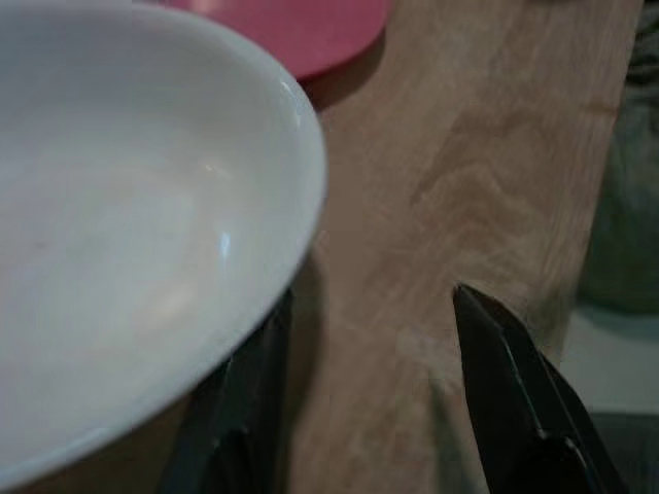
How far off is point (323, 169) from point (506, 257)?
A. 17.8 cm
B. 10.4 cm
B
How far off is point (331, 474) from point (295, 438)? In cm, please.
1.4 cm
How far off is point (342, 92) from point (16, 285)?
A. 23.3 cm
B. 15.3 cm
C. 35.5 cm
B
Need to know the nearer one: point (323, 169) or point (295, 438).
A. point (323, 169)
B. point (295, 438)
A
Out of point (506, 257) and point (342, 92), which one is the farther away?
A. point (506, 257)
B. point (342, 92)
B
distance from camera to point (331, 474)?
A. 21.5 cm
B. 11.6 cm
B
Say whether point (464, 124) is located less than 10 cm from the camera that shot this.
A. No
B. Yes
A
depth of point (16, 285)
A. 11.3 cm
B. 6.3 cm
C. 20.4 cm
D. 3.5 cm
A
